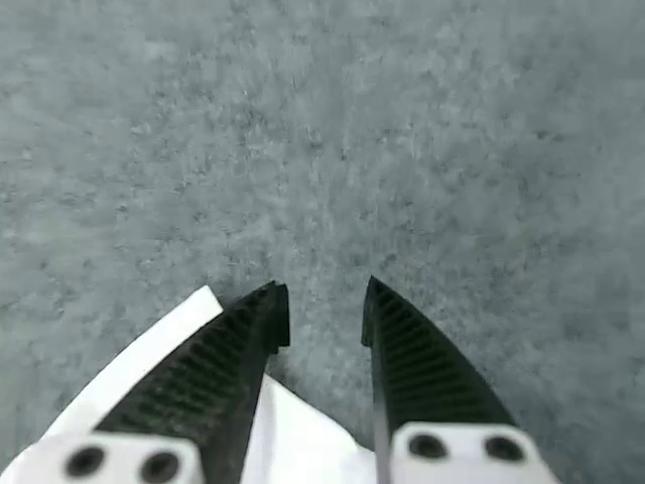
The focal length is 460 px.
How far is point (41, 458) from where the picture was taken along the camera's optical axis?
72mm

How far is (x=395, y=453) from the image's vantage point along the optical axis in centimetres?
7.5

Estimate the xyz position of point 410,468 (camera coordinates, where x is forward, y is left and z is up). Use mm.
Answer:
(73, -15, -37)

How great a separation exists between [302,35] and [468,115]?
0.272 feet

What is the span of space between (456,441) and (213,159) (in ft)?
0.510

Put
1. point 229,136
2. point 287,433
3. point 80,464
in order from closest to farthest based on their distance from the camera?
1. point 80,464
2. point 287,433
3. point 229,136

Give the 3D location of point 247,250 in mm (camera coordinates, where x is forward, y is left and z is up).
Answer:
(193, 29, -6)

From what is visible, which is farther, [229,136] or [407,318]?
[229,136]

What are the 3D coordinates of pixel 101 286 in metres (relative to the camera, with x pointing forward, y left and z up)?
(0.189, 0.089, -0.021)

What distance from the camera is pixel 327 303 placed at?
0.619 ft

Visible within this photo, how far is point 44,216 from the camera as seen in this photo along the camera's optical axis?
195 millimetres

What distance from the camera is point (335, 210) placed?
19.6cm

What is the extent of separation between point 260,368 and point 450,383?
0.044 m

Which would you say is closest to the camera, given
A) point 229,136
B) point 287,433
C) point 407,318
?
point 407,318

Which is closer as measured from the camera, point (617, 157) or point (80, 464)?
point (80, 464)

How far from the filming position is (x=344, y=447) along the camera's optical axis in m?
0.171

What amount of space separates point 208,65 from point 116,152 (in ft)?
0.184

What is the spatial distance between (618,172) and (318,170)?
131 mm

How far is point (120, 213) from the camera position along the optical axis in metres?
0.195

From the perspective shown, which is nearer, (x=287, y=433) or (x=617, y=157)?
(x=287, y=433)

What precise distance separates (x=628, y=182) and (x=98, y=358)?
236 mm

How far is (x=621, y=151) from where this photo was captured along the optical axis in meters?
0.202

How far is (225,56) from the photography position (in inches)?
8.15
